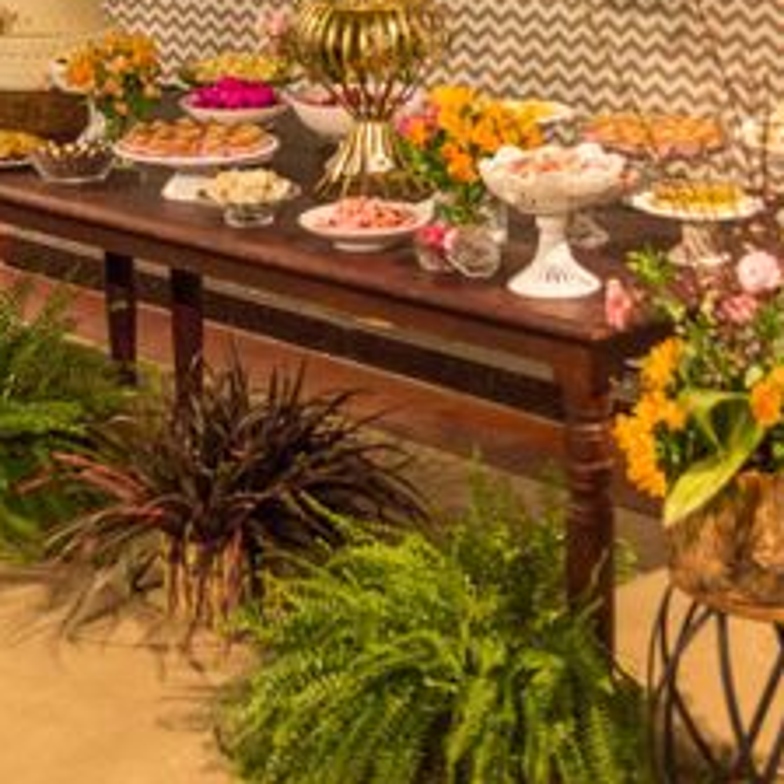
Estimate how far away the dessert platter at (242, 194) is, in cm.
420.7
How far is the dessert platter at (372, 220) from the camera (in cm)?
399.2
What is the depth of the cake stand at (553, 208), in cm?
369.3
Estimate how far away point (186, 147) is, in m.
4.500
